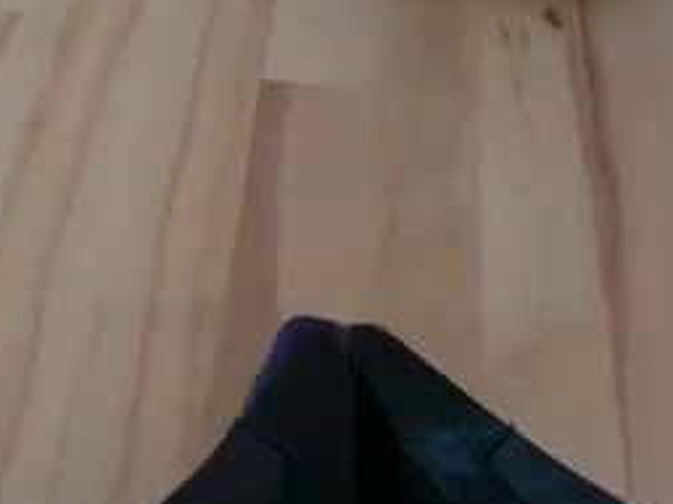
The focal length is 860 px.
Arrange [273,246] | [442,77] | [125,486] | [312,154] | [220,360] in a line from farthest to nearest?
[442,77]
[312,154]
[273,246]
[220,360]
[125,486]

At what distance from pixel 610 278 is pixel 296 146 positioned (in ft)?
0.431

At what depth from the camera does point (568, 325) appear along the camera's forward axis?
0.315 metres

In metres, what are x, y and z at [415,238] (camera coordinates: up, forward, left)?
(0.005, 0.328, -0.030)

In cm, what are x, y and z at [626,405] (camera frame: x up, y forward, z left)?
(-5.2, 30.2, -9.9)

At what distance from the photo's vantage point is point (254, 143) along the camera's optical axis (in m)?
0.345

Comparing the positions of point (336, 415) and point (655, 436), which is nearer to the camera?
point (336, 415)

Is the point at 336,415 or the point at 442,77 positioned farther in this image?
the point at 442,77

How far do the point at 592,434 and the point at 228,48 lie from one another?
0.215 metres

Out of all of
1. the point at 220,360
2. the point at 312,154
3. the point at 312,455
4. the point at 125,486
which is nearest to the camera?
the point at 312,455

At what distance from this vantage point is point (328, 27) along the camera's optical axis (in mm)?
382

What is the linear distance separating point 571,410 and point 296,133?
150 mm

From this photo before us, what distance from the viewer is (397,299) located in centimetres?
31.5

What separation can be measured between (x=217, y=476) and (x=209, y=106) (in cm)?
30.0

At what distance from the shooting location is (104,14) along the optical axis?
37.5 cm

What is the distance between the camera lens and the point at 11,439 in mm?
275

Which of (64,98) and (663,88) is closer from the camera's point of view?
(64,98)

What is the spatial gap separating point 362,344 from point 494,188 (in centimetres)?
25.3

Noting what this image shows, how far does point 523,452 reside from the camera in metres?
0.073

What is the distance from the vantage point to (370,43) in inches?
14.94

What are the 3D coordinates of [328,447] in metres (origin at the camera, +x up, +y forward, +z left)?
(-0.016, 0.072, 0.001)

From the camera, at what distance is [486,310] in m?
0.316

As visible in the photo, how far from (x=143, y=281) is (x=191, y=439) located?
0.063 metres
